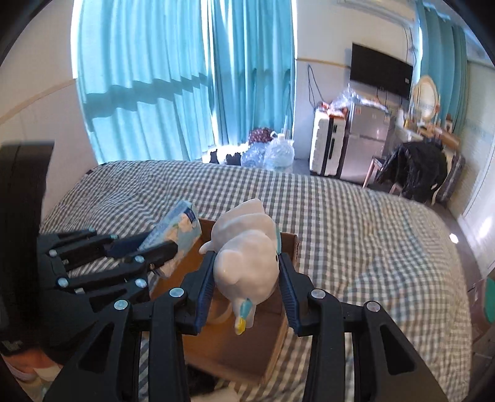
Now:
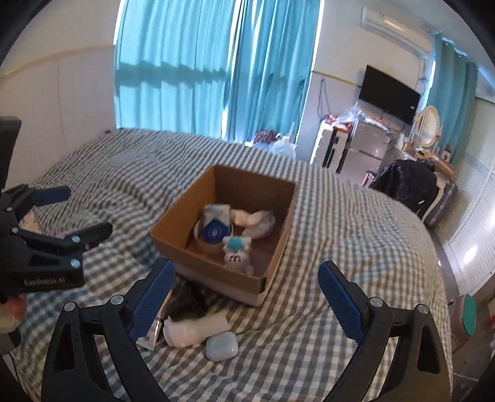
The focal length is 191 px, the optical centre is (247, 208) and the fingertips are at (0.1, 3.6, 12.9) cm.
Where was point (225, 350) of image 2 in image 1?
out of view
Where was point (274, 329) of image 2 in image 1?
[284, 398]
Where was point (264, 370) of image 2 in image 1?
out of view
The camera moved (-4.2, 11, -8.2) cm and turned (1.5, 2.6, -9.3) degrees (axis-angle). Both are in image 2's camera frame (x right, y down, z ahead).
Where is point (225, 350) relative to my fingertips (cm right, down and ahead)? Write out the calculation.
Same point in image 1: out of view, so can't triangulate
Depth by eye ≈ 21.3 cm
Right of the camera ≈ -3.1 cm
Down from the camera ≈ 20.0 cm
Offset = (right, down, depth) - fingertips = (-3.1, 20.0, 21.3) - (0.1, 3.6, 12.9) = (-3.2, 16.4, 8.4) cm
Between the fingers? no
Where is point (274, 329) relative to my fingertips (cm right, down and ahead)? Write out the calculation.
Same point in image 1: (284, 398)
Lens distortion: too large to triangulate
Depth by eye ≈ 24.8 cm
Right of the camera ≈ 4.2 cm
Down from the camera ≈ 18.6 cm
Offset = (right, down, depth) - fingertips = (4.2, 18.6, 24.8) - (0.1, 3.6, 12.9) = (4.1, 15.0, 11.9) cm
Between the fingers? no
